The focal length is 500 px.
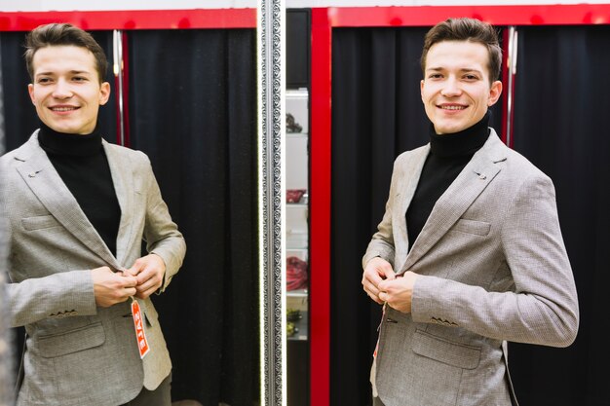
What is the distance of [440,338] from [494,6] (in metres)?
1.08

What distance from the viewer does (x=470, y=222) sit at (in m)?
1.24

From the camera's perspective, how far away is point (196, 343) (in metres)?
1.51

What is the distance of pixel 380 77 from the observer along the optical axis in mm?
1712

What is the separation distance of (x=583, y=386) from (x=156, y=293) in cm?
145

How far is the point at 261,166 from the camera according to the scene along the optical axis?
164 cm

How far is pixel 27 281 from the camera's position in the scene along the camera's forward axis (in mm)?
942

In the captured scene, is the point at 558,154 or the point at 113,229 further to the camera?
the point at 558,154

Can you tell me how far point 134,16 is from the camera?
4.25 ft

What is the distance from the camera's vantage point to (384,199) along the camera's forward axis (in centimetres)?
171

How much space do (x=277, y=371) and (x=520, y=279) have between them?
36.6 inches

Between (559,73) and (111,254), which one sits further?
(559,73)

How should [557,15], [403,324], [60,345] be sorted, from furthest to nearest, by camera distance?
[557,15] > [403,324] > [60,345]

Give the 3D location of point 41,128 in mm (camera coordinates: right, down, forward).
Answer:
(-524, -149, 985)

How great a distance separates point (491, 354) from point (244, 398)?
0.84 meters

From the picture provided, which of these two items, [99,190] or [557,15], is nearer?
[99,190]

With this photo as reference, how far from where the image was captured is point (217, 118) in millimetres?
1539

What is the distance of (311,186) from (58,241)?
0.98 metres

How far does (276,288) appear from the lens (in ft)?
5.54

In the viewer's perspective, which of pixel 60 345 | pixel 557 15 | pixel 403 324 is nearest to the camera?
pixel 60 345

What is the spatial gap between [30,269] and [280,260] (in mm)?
866

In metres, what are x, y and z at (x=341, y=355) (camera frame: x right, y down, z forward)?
(0.14, 0.57, 1.86)

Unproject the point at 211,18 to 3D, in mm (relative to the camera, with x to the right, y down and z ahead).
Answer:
(-277, -552, 1478)
